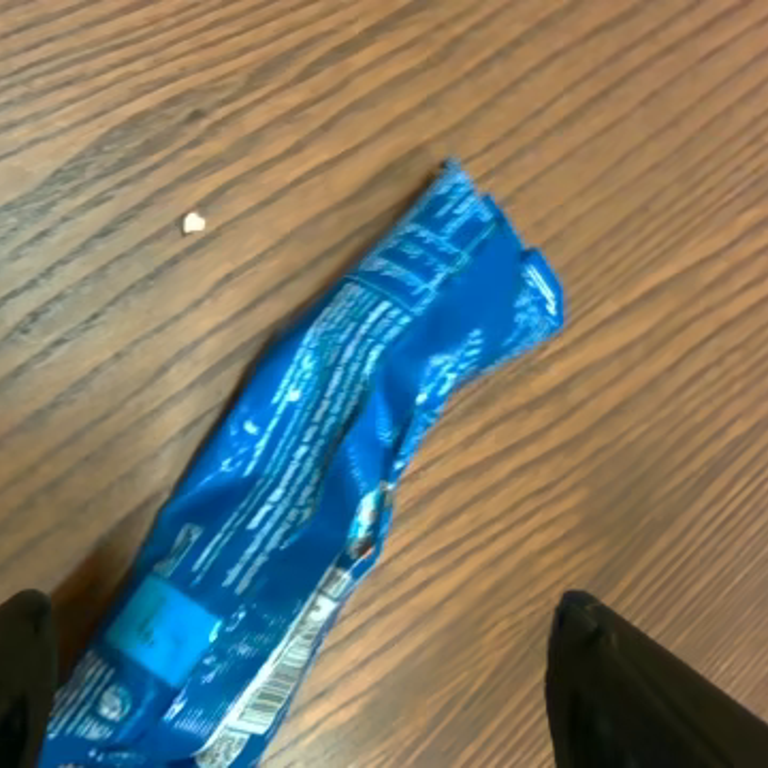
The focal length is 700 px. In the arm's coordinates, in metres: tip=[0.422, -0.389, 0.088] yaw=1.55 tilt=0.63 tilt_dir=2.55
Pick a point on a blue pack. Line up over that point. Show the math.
Blue pack: pixel (259, 553)
Where the gripper would land: (169, 541)
Offset right in the image ≈ 0.020 m
Offset up in the image ≈ -0.003 m
Image right, in the arm's axes = (cos(yaw), sin(yaw)) = (cos(1.55), sin(1.55)) = (0.021, 1.000)
Image up, in the arm's axes = (-sin(yaw), cos(yaw)) = (-1.000, 0.021)
Move = offset right × image right + offset up × image up = 0.020 × (0.021, 1.000) + (-0.003) × (-1.000, 0.021) = (0.003, 0.020) m
Target = tip + move = (0.422, -0.389) + (0.003, 0.020) = (0.425, -0.369) m
Distance to move = √(0.003² + 0.020²) = 0.02022 m
Already lined up (within 0.02 m)? 0.02022 ≥ 0.02, so no
